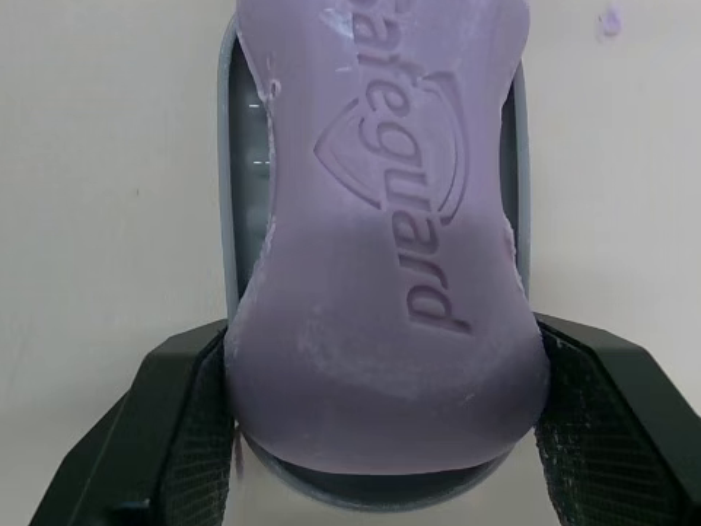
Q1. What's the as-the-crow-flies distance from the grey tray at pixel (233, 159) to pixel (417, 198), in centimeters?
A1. I get 3.8cm.

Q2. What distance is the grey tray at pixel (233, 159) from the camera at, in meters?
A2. I'd estimate 0.102m.

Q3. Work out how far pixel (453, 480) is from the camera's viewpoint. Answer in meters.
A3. Its depth is about 0.088m.

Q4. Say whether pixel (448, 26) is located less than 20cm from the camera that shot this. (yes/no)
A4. Yes.

